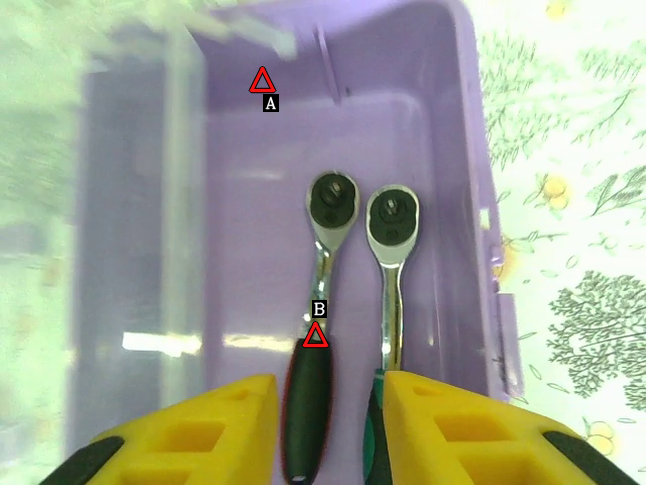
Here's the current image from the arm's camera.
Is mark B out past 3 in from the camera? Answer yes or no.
yes
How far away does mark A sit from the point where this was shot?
Estimated at 7.8 in.
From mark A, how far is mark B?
Around 5.1 in, point to point.
